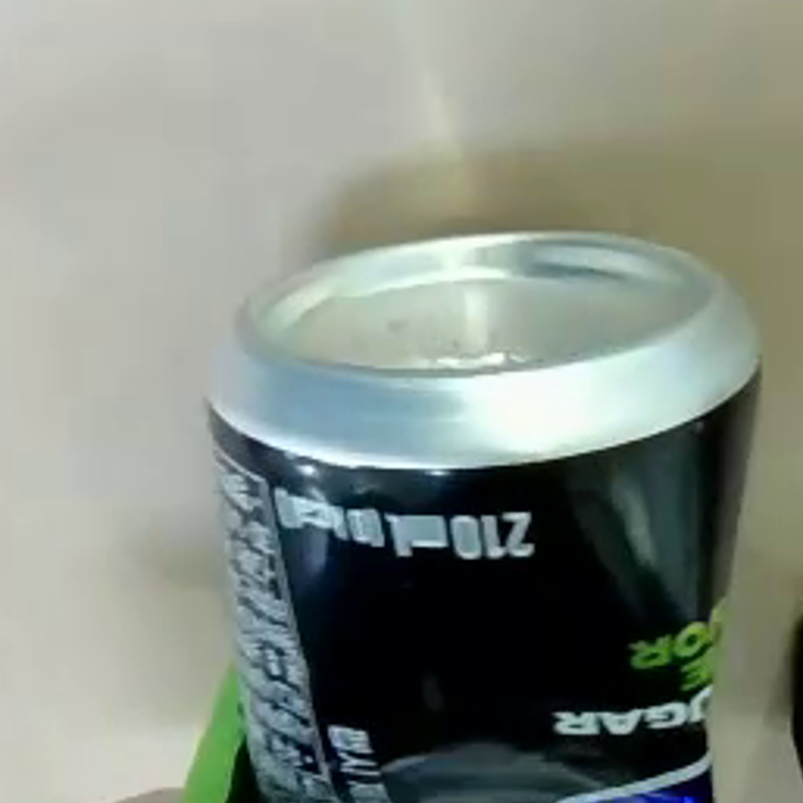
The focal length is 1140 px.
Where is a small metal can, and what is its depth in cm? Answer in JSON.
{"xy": [482, 435], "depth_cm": 8.6}
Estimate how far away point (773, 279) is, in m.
0.125
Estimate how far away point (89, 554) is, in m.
0.143
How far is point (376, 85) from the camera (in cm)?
11.6
